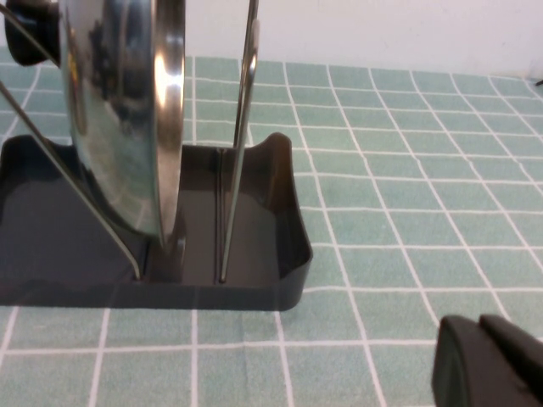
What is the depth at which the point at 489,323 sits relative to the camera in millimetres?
109

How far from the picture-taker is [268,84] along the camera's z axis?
22.72 inches

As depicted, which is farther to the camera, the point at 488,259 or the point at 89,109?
the point at 488,259

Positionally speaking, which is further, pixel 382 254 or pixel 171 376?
pixel 382 254

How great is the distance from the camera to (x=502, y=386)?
3.38 inches

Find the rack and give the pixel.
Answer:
[264,238]

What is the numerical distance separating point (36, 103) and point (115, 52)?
326 mm

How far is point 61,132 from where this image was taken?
0.452m

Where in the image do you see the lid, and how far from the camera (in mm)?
(120,111), 207 mm

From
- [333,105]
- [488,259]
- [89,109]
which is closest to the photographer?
[89,109]

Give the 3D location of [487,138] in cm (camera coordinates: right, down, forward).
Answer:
(23.1, -8.1, 55.3)

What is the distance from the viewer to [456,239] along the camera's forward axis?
0.412 metres

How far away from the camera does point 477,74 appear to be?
687 mm

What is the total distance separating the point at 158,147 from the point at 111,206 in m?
0.048

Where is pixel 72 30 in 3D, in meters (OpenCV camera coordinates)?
(-0.076, -0.071, 0.199)

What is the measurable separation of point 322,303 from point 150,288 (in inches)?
4.40

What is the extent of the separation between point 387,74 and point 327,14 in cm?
10.6

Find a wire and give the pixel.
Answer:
[243, 127]

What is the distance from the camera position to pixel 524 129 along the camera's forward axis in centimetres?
58.4

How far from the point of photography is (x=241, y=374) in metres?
0.289
